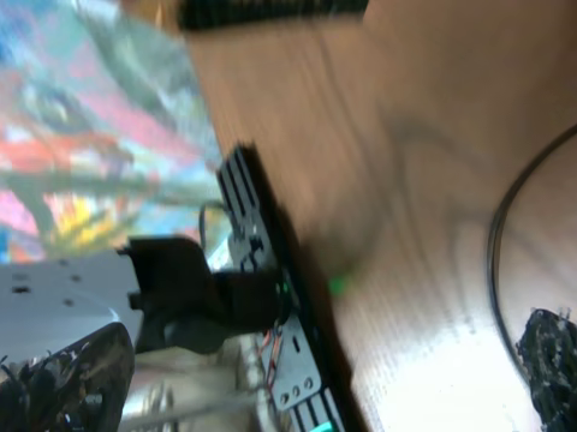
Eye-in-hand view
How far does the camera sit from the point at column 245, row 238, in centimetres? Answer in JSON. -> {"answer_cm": 43.4}
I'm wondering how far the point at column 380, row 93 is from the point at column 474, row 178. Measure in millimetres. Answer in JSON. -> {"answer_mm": 124}
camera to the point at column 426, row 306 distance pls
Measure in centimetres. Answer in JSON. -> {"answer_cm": 29.2}
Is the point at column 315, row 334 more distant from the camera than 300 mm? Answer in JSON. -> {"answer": true}
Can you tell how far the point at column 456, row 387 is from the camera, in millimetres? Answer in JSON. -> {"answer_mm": 268}
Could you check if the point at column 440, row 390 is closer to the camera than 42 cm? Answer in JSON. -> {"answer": true}
